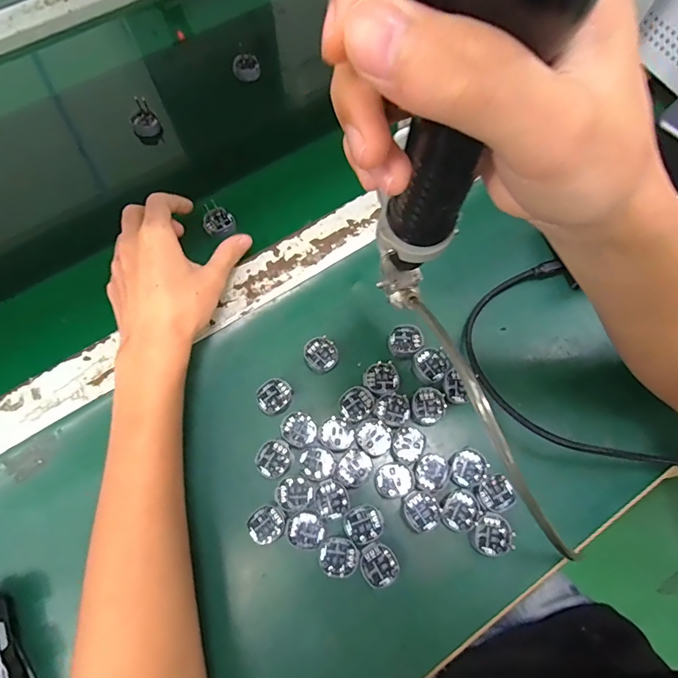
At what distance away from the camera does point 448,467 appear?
0.33 metres

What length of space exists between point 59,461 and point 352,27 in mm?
357

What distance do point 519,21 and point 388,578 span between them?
0.31m

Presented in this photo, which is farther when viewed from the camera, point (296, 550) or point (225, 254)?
point (225, 254)

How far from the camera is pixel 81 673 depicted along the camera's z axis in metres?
0.22

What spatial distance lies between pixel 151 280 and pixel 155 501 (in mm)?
152

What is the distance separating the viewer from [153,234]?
0.32m

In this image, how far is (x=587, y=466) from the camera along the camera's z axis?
333 millimetres

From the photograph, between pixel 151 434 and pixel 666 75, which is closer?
pixel 151 434

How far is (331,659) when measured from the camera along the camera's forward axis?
0.29 metres

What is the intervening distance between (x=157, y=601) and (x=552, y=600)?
403 mm

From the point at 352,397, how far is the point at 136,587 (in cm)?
18.5

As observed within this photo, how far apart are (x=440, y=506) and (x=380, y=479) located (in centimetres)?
4.7

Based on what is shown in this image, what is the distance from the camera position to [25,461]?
0.33m

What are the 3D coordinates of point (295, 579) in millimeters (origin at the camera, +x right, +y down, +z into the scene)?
(-31, 170, 306)

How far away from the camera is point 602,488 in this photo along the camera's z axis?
327 mm

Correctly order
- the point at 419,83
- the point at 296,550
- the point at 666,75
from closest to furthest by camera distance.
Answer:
the point at 419,83, the point at 296,550, the point at 666,75

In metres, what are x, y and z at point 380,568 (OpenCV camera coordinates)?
(0.029, 0.160, 0.303)

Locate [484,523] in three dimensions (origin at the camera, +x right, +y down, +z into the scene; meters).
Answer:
(0.105, 0.133, 0.313)

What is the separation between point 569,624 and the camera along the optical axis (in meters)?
0.42

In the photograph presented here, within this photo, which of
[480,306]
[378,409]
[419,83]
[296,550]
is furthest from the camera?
[480,306]

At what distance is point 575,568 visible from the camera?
1.05 metres
